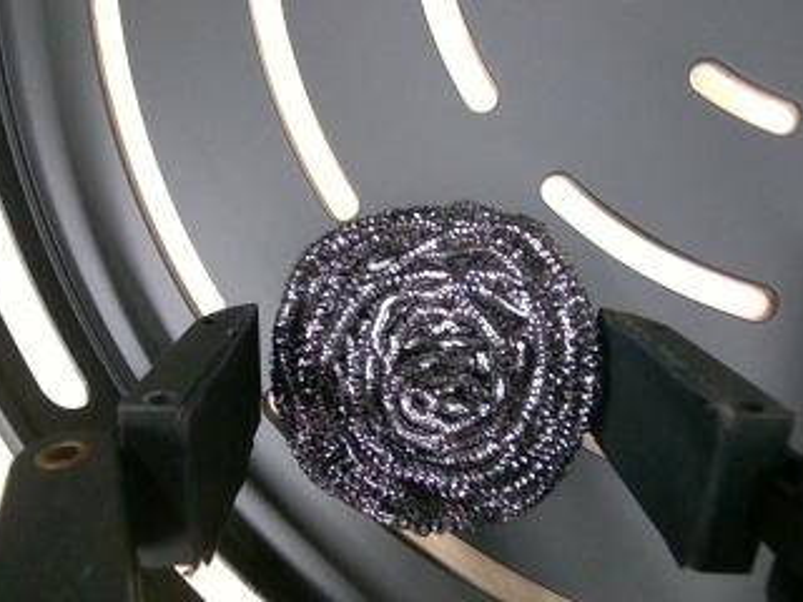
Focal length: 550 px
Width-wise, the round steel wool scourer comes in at 5 cm.
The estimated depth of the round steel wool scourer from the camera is 8 cm.
